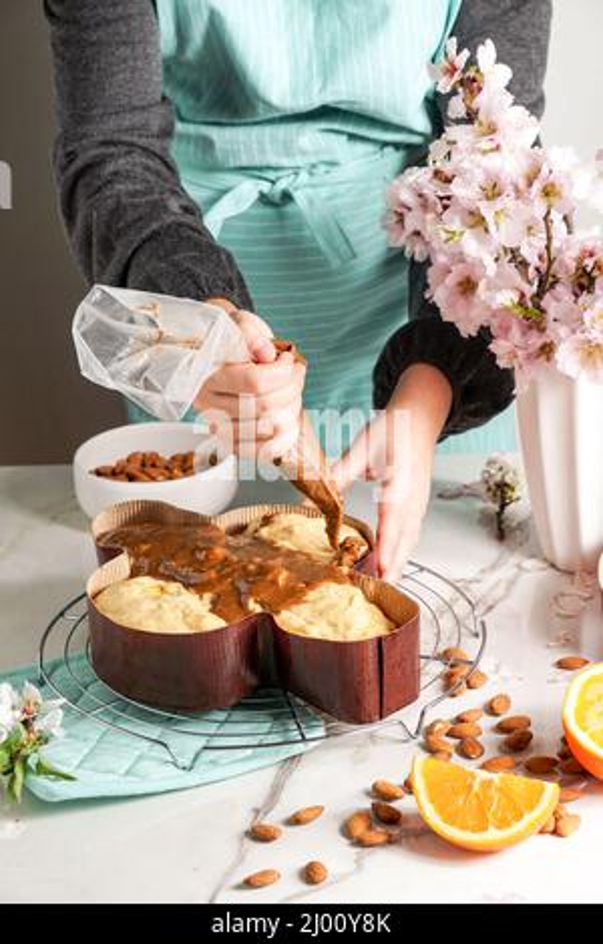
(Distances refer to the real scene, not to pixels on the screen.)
### How long would a straight line from the spot at pixel (328, 185) to the spot at pixel (113, 810) be?
approx. 2.4 feet

### Can you tell how far the wire cooling rack at (264, 703) is from the camera?
approx. 4.7 feet

### Does the gap between the lens and the orange wedge at (481, 804) exceed 7 feet? Yes or no?
no

